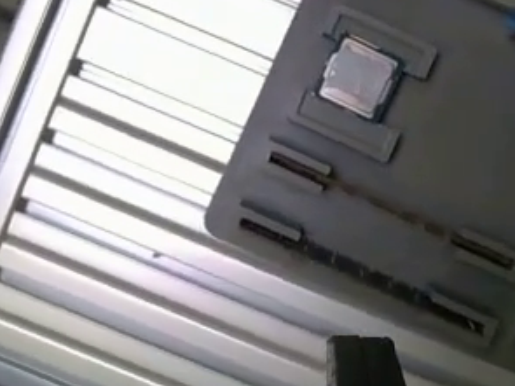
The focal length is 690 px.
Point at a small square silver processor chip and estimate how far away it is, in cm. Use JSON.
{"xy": [358, 75], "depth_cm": 35.0}
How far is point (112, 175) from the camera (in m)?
0.370
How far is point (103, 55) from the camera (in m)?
0.366
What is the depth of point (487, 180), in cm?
36.5
